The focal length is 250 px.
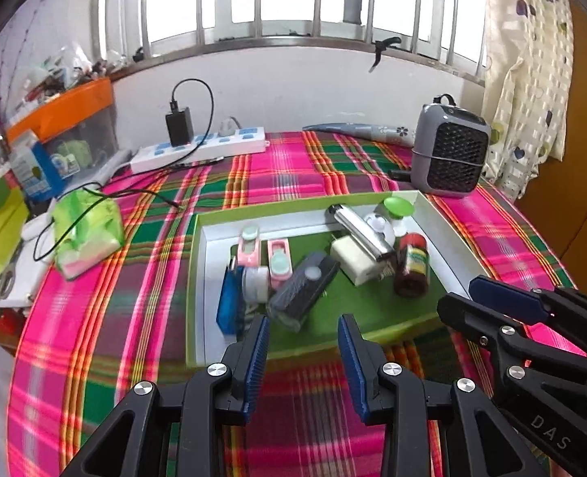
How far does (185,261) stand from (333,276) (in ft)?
0.461

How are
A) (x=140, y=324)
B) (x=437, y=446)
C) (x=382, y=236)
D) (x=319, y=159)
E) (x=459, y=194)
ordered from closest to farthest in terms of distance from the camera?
(x=437, y=446) < (x=140, y=324) < (x=382, y=236) < (x=459, y=194) < (x=319, y=159)

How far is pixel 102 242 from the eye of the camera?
21.6 cm

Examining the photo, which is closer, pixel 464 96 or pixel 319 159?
pixel 319 159

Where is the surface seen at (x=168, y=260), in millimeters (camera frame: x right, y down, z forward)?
(-124, 20, 227)

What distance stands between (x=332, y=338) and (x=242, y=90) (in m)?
0.582

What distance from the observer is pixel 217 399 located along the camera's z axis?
0.216 ft

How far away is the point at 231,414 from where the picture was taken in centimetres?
6.2

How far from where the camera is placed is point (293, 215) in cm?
24.6

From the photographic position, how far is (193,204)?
293 millimetres

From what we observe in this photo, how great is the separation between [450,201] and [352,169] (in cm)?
15.7

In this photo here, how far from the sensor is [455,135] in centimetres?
25.0

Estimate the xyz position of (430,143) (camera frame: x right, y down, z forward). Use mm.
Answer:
(171, -123, 267)

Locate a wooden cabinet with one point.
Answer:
[586, 184]

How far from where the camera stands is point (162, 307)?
0.618 feet

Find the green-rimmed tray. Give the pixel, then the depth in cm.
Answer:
(192,289), 16.9 cm

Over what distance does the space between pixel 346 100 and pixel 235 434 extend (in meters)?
0.687

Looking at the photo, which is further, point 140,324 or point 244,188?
point 244,188

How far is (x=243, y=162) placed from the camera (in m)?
0.381
